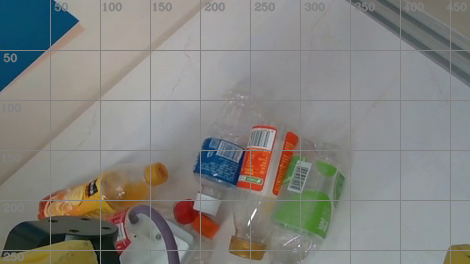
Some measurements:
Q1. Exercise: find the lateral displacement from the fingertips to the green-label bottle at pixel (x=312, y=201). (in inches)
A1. right by 2 inches

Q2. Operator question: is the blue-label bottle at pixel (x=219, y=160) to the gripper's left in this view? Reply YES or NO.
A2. YES

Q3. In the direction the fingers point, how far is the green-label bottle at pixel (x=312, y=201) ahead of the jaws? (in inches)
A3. 9 inches

